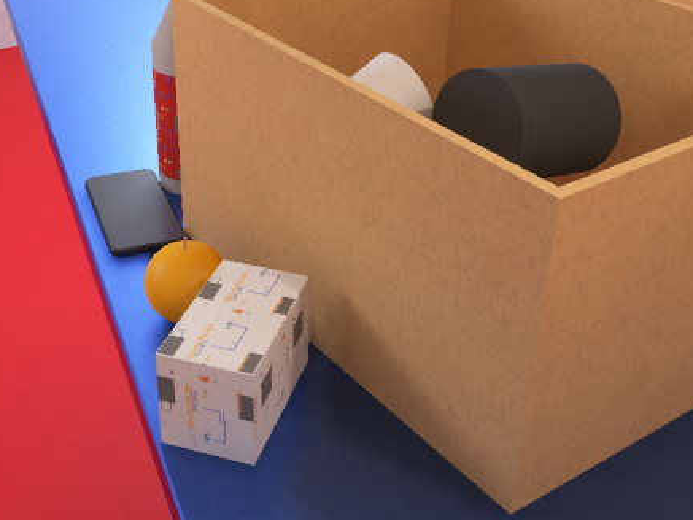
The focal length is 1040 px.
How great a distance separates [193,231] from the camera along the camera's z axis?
896 millimetres

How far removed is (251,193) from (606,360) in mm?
294

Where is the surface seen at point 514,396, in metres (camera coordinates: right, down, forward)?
(0.095, 0.078, 0.611)

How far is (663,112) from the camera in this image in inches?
32.54

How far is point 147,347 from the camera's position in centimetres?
77.2

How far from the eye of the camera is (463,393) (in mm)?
650

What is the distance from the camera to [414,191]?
2.053 feet

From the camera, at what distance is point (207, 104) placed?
803mm

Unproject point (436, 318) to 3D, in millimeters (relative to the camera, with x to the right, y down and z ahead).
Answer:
(55, 36, 648)

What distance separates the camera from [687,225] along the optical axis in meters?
0.62

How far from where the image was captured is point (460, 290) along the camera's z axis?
620 mm

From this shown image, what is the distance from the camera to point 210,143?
819 mm

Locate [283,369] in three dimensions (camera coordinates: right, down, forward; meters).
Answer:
(-0.043, 0.074, 0.702)
